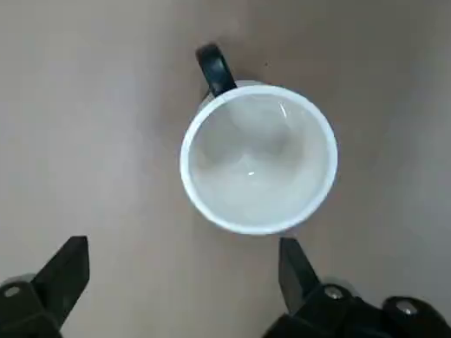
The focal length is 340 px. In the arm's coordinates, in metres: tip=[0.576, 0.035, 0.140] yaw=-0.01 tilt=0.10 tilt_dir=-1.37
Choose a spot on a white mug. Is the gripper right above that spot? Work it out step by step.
White mug: pixel (258, 165)
Where the gripper would land: (190, 194)
Gap right in the image ≈ 0.057 m
Gap up in the image ≈ -0.006 m, ignoring height (the point only appears above the landing spot because of the viewpoint)
Image right, in the arm's axes = (cos(yaw), sin(yaw)) = (cos(-0.01), sin(-0.01)) = (1.000, -0.010)
Image up, in the arm's axes = (-sin(yaw), cos(yaw)) = (0.010, 1.000)
Move = gap right × image right + gap up × image up = 0.057 × (1.000, -0.010) + (-0.006) × (0.010, 1.000) = (0.057, -0.007) m
Target = tip + move = (0.576, 0.035) + (0.057, -0.007) = (0.633, 0.028) m
Length of the move = √(0.057² + (-0.007)²) = 0.057 m
Lined up (within 0.02 m)? 0.057 ≥ 0.02, so no
